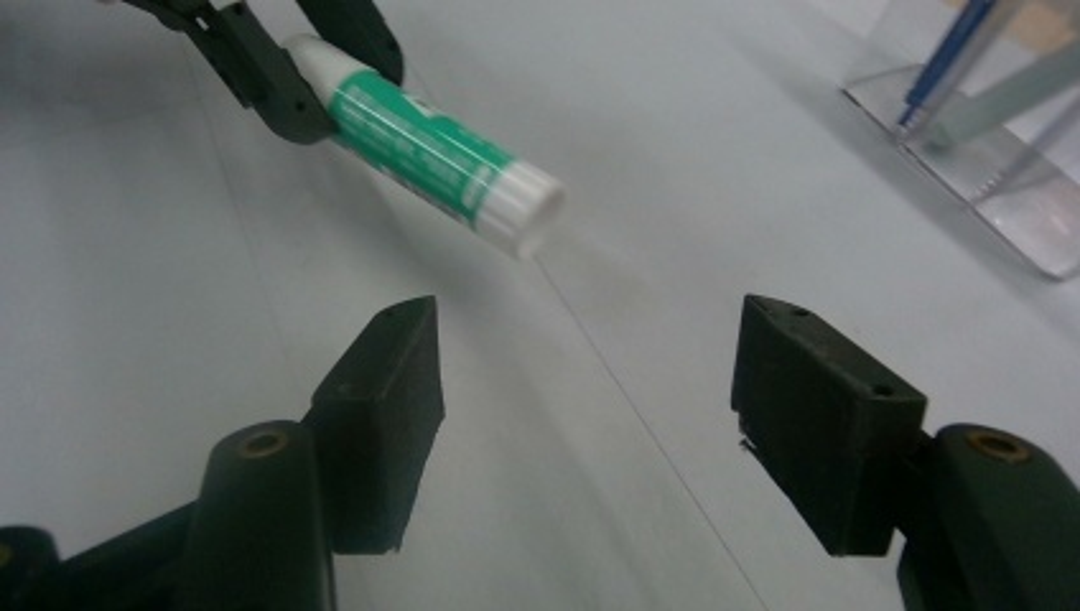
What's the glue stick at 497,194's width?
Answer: Approximately 0.022 m.
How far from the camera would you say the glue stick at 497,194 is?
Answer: 0.145 m or so.
